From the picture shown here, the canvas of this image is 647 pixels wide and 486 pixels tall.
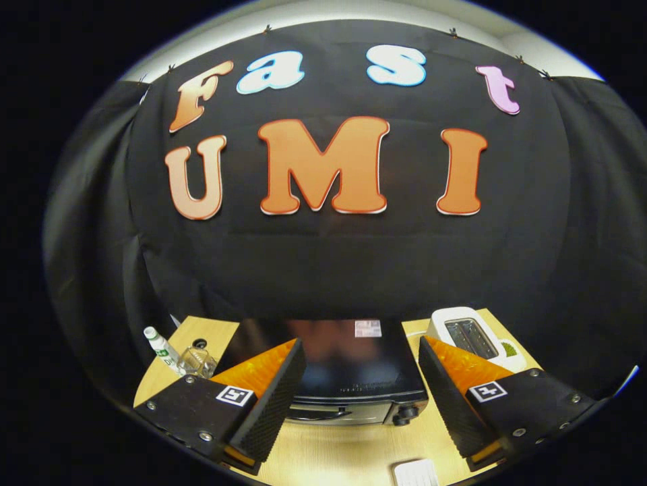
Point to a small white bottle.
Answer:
(161, 347)

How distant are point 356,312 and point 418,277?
0.236 meters

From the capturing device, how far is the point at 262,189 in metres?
0.571

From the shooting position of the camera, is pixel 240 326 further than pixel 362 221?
No

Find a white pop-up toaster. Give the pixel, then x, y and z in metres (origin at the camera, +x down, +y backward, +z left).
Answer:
(470, 335), at (0.208, -0.323, -0.279)

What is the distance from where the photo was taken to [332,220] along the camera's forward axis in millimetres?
581

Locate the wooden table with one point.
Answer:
[352, 452]

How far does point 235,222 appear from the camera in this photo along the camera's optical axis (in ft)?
2.023

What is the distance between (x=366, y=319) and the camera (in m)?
0.376

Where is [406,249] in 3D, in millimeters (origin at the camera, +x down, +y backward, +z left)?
(20, -591, -231)

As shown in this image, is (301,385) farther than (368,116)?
No

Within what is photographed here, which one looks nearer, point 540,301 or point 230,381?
point 230,381

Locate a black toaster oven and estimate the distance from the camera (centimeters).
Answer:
[352,367], 26.8 centimeters

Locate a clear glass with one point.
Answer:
(199,362)

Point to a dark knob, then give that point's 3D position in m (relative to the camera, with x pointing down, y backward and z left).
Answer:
(404, 415), at (0.269, -0.194, -0.097)

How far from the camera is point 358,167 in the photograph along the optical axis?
1.716 ft

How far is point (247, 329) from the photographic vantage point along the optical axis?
37.0 centimetres

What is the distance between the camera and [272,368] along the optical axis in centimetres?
10.2

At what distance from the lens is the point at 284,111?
491mm

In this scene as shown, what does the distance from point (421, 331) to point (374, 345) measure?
325 mm

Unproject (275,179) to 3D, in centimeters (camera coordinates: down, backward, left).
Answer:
(-18.9, -55.3, 12.9)

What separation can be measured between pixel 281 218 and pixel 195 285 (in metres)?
0.494

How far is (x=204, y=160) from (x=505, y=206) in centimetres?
94.6
